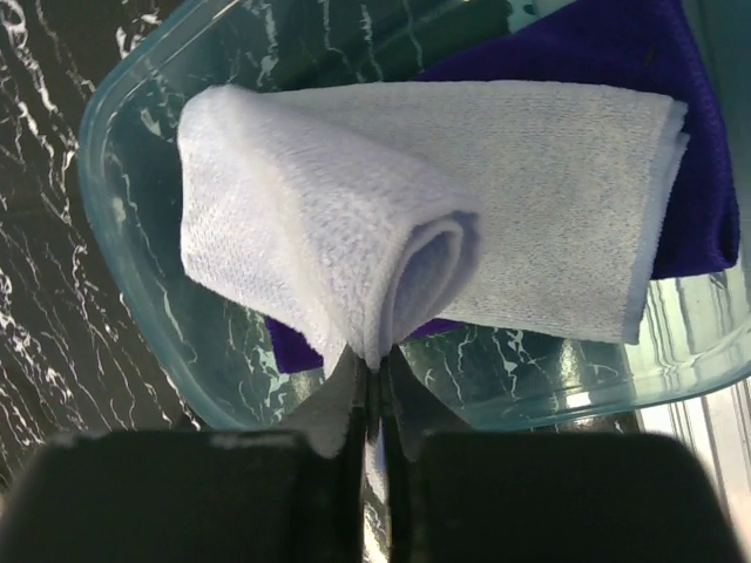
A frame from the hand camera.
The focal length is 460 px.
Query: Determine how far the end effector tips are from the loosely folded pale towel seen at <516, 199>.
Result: Close to 4.3 in.
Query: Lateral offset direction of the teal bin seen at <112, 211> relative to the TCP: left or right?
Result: My answer: left.
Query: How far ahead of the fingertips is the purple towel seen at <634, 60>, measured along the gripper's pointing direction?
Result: The purple towel seen at <634, 60> is 4.5 in ahead.
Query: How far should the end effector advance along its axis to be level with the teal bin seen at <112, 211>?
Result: Roughly 5.8 in.
